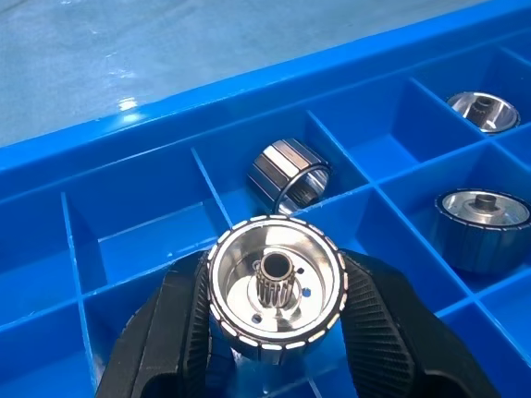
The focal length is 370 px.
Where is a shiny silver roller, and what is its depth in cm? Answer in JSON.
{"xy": [289, 174], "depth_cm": 14.5}
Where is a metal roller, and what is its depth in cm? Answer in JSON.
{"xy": [277, 273], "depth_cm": 8.8}
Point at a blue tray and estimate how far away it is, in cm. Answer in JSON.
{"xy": [104, 230], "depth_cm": 16.4}
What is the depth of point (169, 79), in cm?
27.3
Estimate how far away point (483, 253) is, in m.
0.135
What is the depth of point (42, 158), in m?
0.129
